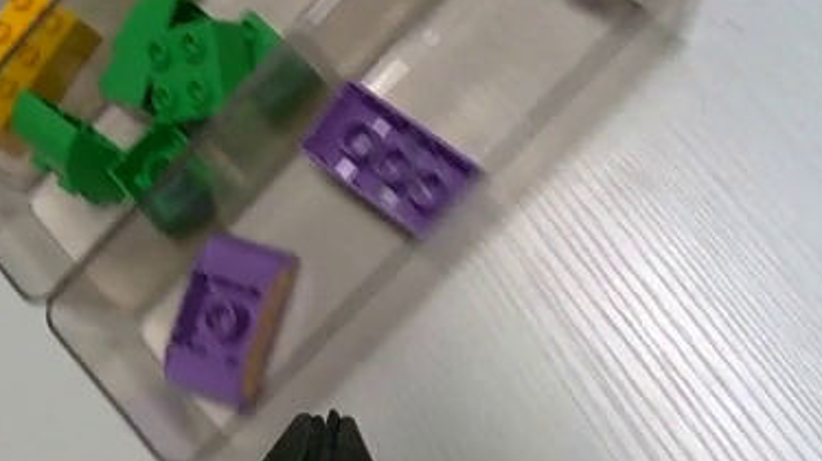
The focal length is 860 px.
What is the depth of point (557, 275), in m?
0.307
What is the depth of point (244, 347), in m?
0.307
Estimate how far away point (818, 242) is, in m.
0.285
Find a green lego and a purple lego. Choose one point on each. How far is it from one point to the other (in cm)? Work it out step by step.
Green lego: at (198, 62), depth ≈ 30.5 cm
Purple lego: at (364, 141), depth ≈ 31.1 cm
Difference across the image ≈ 6.5 cm
Depth difference = 31.1 - 30.5 = 0.6 cm
Total distance = √(difference across the image² + depth difference²) = √(6.5² + 0.6²) = 6.5 cm
